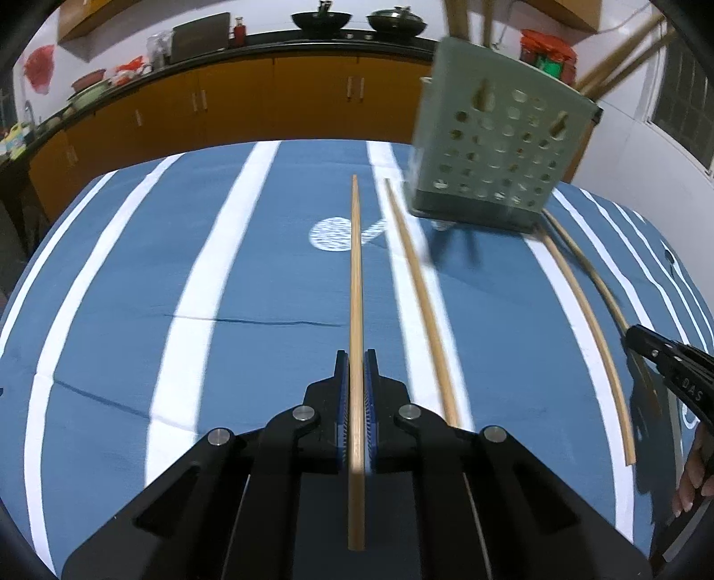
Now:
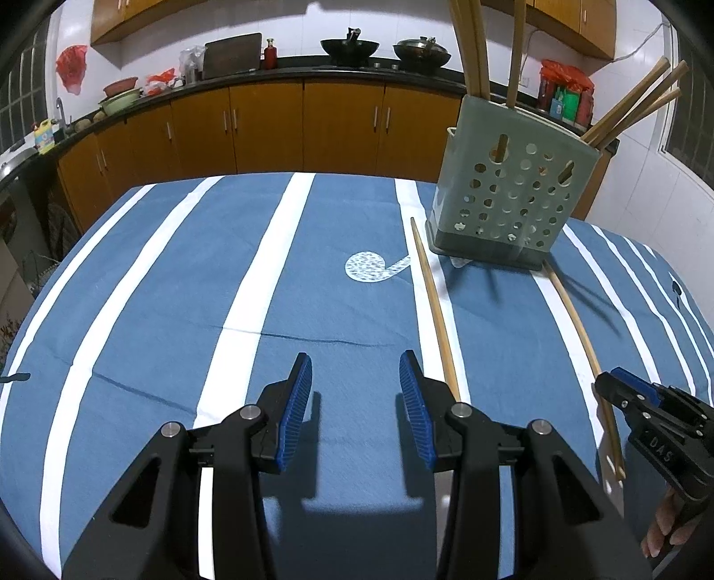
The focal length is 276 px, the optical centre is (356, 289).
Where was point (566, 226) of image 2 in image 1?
[555, 188]
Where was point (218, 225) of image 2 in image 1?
[174, 203]
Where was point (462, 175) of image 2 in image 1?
[441, 125]
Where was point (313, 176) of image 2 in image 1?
[279, 143]
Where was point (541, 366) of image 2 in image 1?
[541, 340]
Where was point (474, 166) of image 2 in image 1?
[454, 115]
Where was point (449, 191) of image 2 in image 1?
[427, 145]
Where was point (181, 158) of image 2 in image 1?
[152, 144]
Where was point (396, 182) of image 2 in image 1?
[368, 143]
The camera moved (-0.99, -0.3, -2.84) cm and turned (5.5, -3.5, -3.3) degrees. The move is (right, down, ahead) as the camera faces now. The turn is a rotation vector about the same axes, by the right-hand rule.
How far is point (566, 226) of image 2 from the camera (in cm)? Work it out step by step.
In image 1: (555, 188)
Lens distortion: too large to triangulate
Estimated depth ≈ 33.6 cm
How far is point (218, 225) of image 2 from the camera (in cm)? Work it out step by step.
In image 1: (174, 203)
Lens distortion: too large to triangulate
Estimated depth ≈ 25.0 cm
